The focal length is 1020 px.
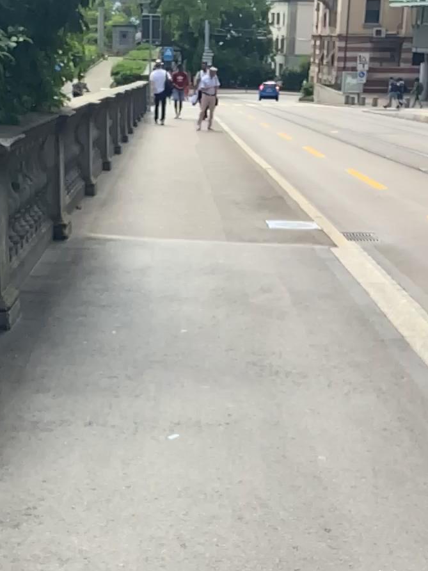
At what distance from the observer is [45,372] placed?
486 cm

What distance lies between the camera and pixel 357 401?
4584mm

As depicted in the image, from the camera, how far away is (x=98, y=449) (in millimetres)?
3973

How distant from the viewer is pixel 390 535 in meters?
3.39

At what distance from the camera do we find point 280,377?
4844mm

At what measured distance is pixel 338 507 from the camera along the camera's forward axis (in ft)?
11.7

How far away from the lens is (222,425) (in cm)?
425
